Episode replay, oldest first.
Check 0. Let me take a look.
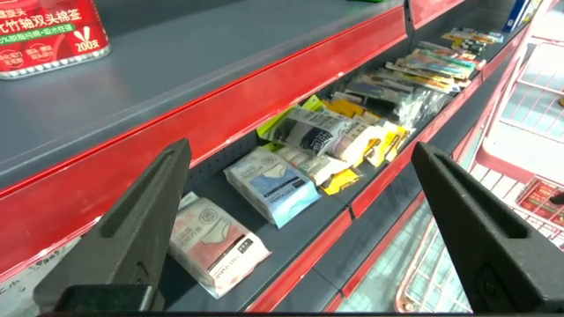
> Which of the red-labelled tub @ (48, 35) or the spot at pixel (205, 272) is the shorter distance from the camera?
red-labelled tub @ (48, 35)
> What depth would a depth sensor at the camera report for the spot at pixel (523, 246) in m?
0.077
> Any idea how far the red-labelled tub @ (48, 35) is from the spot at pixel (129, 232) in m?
0.213
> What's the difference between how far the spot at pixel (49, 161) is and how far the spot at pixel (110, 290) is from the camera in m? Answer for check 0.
0.091
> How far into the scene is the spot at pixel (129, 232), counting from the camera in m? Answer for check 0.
0.081
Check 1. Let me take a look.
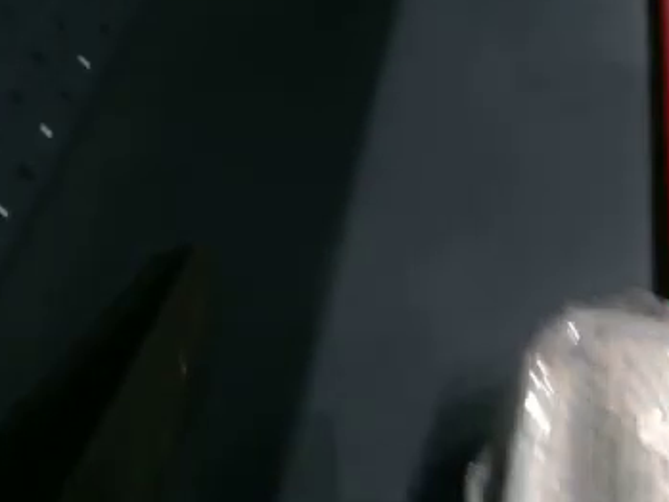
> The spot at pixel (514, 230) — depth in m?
0.266
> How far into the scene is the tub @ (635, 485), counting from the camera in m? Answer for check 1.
0.131
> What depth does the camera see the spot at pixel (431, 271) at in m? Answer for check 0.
1.012
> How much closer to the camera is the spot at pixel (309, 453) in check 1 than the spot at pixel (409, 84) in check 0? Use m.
0.684
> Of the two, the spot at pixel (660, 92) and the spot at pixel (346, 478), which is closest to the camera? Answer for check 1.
spot at pixel (346, 478)
